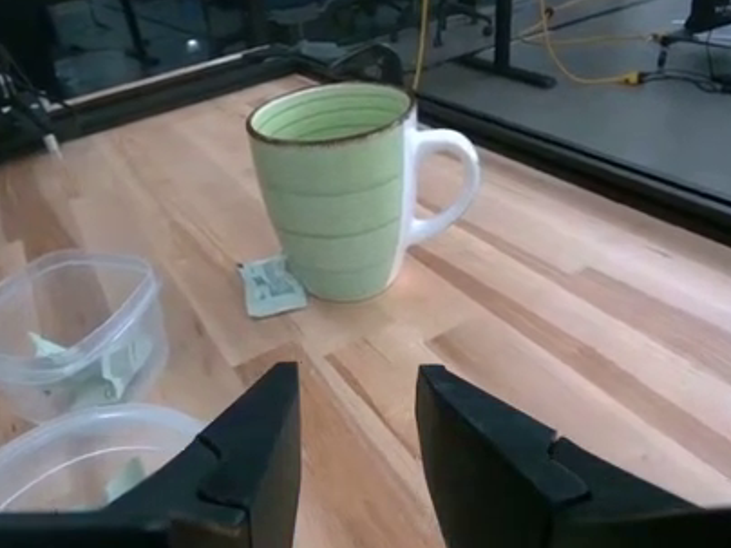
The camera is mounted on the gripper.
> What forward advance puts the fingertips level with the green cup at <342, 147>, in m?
0.180 meters forward.
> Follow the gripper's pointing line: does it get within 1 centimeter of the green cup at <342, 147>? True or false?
false
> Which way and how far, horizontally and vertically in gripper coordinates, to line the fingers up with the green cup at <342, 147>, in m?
0.004 meters right; 0.021 meters up.
